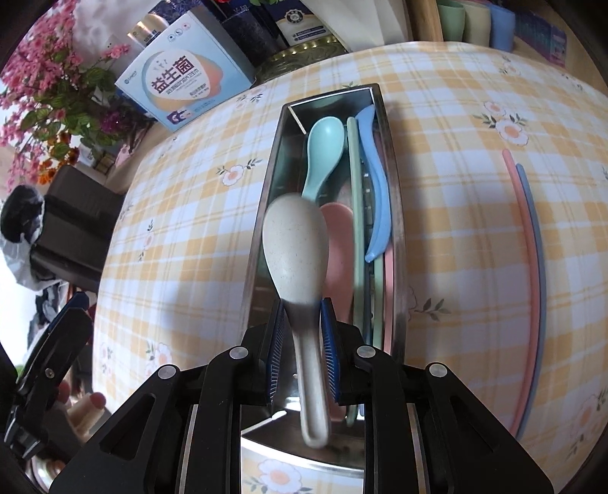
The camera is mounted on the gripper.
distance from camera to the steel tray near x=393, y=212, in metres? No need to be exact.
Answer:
around 0.12 metres
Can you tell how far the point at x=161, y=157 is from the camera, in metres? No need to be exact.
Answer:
around 0.40 metres
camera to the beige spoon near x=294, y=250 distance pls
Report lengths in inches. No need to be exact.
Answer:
around 5 inches
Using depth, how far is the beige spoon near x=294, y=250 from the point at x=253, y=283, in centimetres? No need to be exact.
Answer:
around 4 centimetres
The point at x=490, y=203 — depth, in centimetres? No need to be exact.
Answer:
around 13 centimetres
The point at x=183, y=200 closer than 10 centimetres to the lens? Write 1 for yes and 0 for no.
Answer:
0
